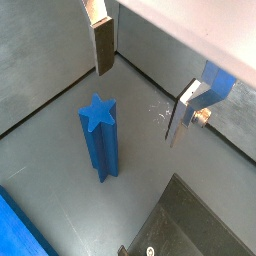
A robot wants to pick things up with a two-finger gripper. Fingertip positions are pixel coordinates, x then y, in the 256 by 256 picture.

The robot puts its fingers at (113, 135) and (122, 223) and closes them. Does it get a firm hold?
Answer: No

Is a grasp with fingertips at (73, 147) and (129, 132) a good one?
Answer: Yes

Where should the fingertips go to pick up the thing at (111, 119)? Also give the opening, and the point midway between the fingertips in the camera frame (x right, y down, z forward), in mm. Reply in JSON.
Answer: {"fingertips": [[74, 138], [125, 125]], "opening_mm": 66, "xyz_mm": [-31, 3, 199]}

